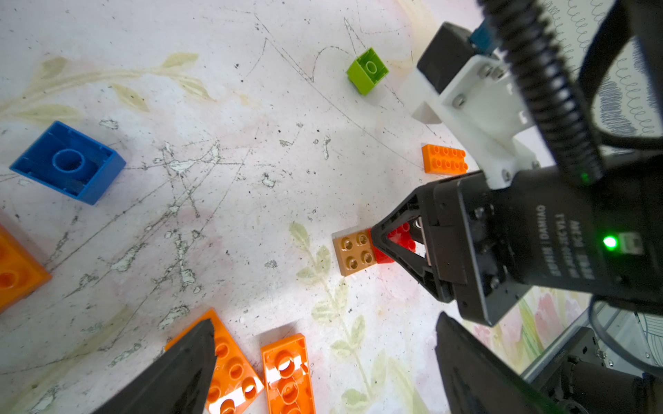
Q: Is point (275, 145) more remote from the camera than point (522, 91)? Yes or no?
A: Yes
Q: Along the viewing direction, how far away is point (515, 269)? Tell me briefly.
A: That's 11.6 cm.
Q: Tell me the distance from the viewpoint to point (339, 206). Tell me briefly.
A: 22.2 cm from the camera.
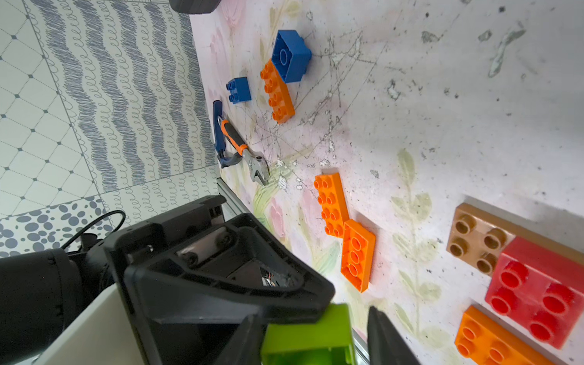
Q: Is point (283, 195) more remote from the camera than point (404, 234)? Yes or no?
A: Yes
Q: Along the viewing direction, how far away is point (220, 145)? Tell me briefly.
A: That's 56.5 cm.
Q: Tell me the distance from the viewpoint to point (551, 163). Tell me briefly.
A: 11.2 cm from the camera.
